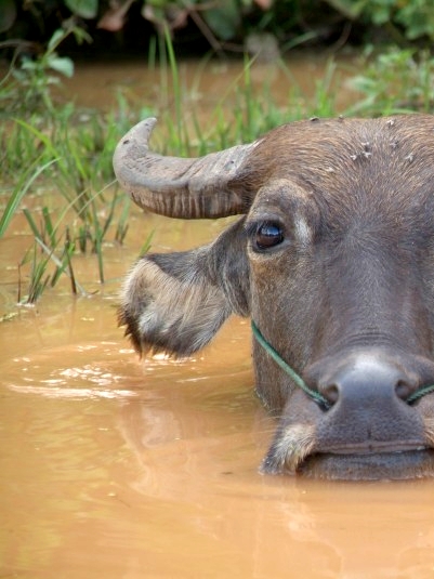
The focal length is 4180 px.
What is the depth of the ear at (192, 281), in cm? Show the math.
Endpoints: (242, 218), (136, 351)
Real size ≈ 18.1 cm
Size in the image = √((242 - 136)² + (351 - 218)²) = 170 px
Distance from the camera = focal length × real size / size in the image = 4180 × 18.1 / 170 = 445.0 cm
